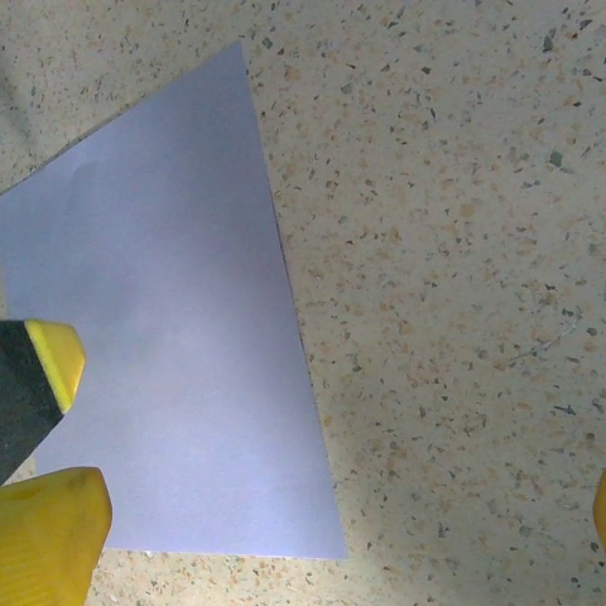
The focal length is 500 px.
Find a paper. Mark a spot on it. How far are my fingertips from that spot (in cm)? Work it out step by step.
Where the fingertips would meet: pixel (350, 491), depth ≈ 9.3 cm
Paper: pixel (140, 240), depth ≈ 21.9 cm
Forward = object depth - fingertip depth = 21.9 - 9.3 = 12.6 cm
Right of the fingertips ≈ -9.1 cm
Down from the fingertips ≈ -6.5 cm
Total distance = √(forward² + right² + down²) = √(12.6² + (-9.1)² + (-6.5)²) = 16.8 cm
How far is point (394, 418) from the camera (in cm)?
16.2
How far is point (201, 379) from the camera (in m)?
0.204
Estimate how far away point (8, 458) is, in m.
0.151
